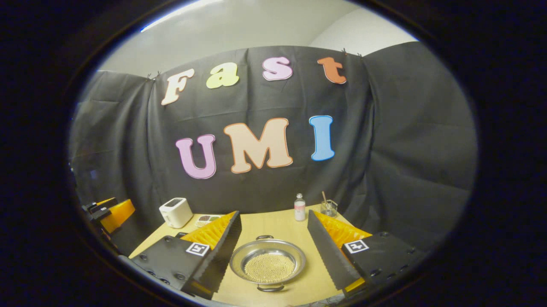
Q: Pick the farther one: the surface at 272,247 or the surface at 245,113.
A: the surface at 245,113
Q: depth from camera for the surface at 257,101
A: 751mm
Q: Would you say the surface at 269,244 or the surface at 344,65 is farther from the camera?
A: the surface at 344,65
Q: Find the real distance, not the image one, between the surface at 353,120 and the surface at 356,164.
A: 356mm
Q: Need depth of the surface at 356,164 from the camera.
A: 852mm
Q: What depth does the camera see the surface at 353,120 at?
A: 797mm
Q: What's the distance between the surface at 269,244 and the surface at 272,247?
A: 20mm
